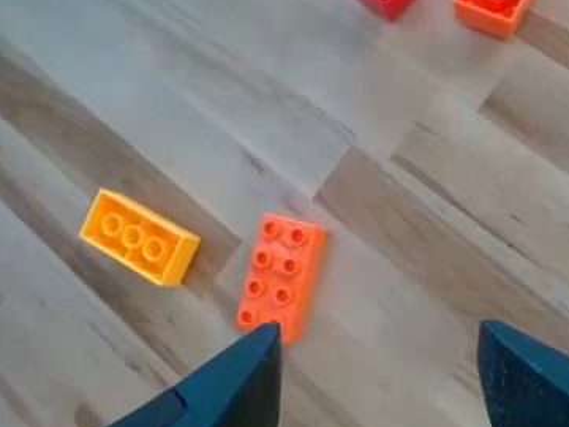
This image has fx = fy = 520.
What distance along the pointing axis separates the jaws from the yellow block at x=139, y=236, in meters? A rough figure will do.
The yellow block at x=139, y=236 is 0.18 meters ahead.
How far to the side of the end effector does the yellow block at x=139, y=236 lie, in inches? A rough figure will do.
5 inches to the left, more or less.
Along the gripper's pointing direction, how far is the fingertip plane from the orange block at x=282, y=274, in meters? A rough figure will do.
The orange block at x=282, y=274 is 0.16 meters ahead.
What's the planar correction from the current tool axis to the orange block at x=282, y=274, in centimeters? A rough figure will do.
You'd move 4 centimeters to the left and 5 centimeters down.
